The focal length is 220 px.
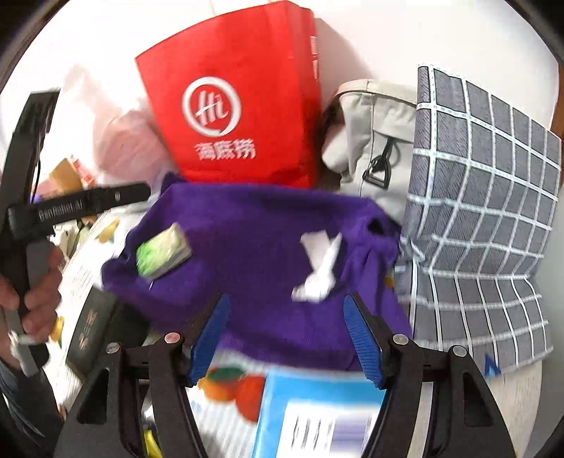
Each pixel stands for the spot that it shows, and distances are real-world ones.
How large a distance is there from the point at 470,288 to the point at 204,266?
331 mm

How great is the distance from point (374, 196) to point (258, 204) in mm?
157

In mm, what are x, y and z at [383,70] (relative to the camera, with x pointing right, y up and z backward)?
(140, 243, -219)

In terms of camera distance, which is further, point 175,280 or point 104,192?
point 175,280

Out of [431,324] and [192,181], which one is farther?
[192,181]

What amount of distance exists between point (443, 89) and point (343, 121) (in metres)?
0.147

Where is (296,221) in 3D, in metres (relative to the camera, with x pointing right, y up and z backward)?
(0.014, 0.023, -0.286)

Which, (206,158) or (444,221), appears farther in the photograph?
(206,158)

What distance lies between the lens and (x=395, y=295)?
0.619 feet

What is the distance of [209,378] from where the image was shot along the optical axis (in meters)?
0.178

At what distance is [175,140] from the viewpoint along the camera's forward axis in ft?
0.917

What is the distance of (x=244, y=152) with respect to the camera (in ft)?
0.874

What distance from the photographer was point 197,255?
273 millimetres

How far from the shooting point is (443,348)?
0.476 feet

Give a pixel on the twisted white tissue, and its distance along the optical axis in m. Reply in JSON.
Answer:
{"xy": [319, 268], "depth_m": 0.230}

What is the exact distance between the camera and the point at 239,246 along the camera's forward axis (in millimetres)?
275

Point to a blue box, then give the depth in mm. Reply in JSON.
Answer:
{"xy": [317, 416], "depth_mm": 106}

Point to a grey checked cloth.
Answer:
(483, 211)

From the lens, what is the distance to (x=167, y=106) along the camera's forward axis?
23.0 centimetres

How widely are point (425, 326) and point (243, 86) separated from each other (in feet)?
1.018
